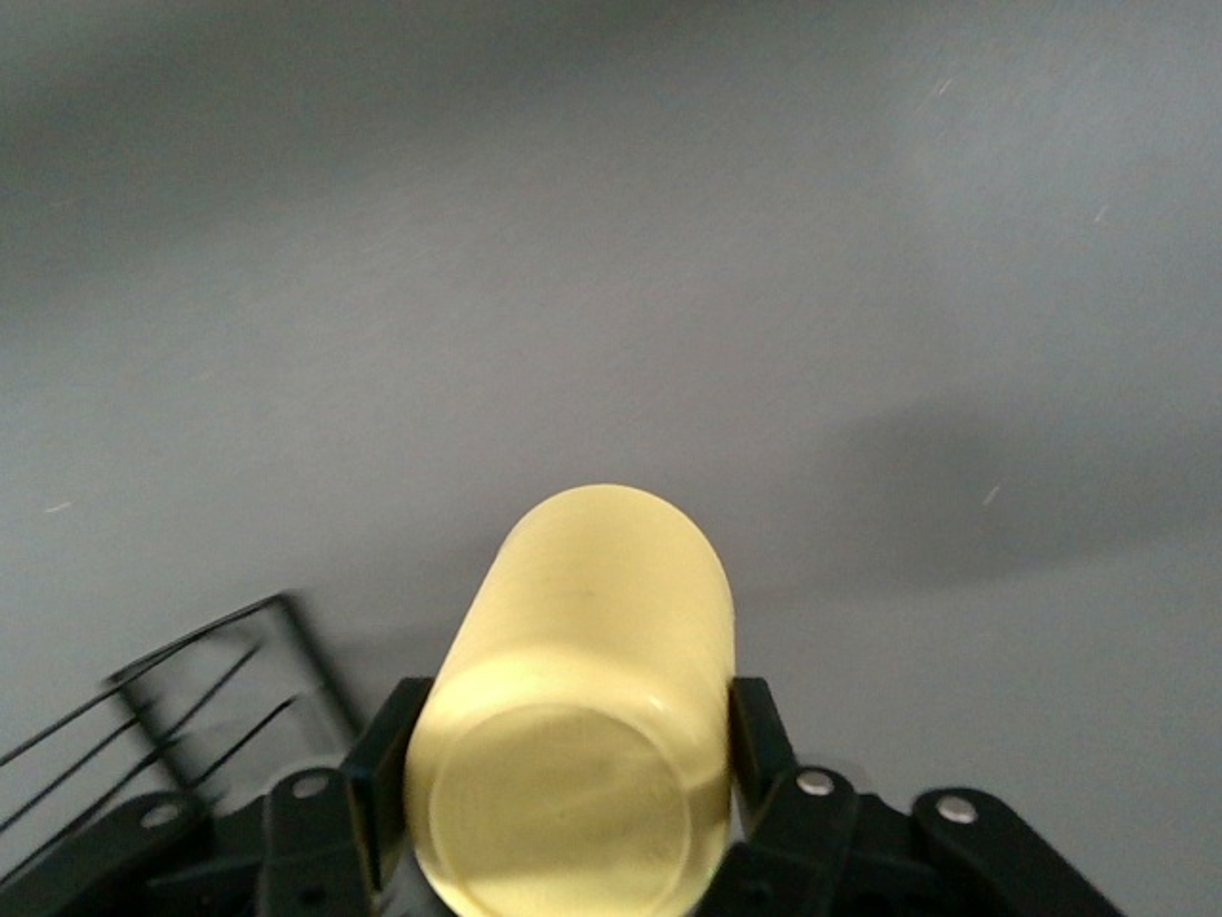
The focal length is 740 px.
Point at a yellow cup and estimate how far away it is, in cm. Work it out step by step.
Location: (566, 788)
Edge pixels: (428, 701), (726, 701)
Span in the image = 726 - 428 = 298 px
Actual span: about 5.3 cm
Depth = focal length * actual span / span in the image = 740 * 5.3 / 298 = 13.2 cm
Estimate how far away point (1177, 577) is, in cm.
32.1
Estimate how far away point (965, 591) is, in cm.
33.9
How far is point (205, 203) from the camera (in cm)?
36.0
